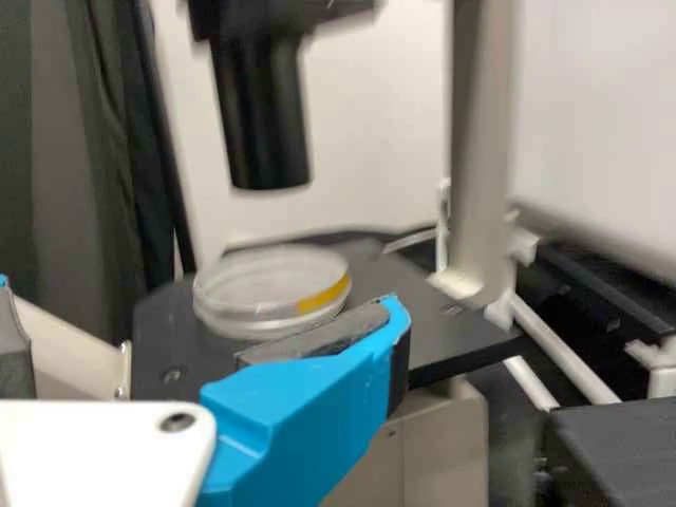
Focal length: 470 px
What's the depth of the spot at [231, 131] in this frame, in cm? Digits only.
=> 23.5
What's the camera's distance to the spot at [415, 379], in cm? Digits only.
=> 22.6
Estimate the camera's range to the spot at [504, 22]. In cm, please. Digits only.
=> 25.8
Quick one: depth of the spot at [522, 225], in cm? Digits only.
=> 46.6
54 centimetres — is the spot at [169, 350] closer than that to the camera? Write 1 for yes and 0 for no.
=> 1
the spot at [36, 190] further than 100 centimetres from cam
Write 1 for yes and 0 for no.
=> 0
